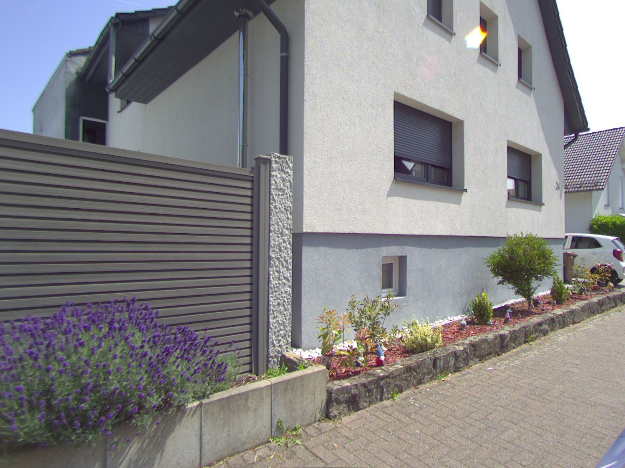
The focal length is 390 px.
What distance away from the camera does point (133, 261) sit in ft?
9.17

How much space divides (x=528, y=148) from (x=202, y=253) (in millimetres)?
8595

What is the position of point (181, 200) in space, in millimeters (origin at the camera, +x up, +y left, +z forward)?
(245, 997, 3018)

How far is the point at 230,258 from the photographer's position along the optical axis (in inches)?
128

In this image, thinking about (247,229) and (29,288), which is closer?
(29,288)

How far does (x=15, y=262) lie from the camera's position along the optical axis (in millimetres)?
2387

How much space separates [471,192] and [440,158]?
855mm

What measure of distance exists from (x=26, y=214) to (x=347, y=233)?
3.35 meters

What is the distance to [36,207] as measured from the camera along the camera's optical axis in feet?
8.06

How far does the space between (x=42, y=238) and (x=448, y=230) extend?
5565 mm

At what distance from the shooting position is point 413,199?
5822 millimetres

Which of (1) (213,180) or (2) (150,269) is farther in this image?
(1) (213,180)

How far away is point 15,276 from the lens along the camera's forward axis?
239 cm

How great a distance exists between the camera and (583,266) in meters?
11.0

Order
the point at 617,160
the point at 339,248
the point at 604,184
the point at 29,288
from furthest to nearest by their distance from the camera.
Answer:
the point at 617,160 > the point at 604,184 > the point at 339,248 > the point at 29,288

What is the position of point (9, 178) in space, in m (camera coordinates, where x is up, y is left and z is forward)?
(0.32, 1.78, 2.39)

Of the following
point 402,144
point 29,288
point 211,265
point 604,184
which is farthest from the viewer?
point 604,184

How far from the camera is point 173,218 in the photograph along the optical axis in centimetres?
298

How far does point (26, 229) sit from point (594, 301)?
26.5 ft

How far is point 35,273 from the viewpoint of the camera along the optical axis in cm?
246

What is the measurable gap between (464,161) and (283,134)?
379cm

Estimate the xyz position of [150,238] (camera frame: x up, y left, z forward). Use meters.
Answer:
(-0.03, 1.16, 2.87)

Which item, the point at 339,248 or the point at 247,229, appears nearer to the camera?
the point at 247,229
